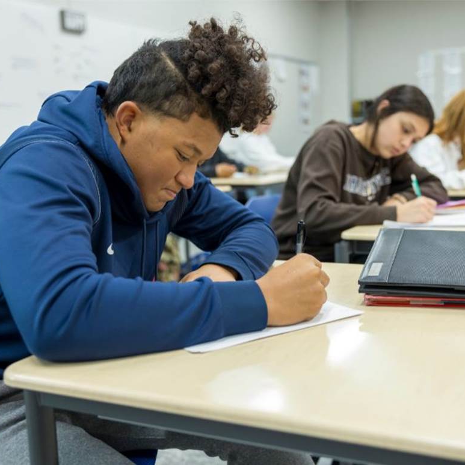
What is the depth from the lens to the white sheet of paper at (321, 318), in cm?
87.8
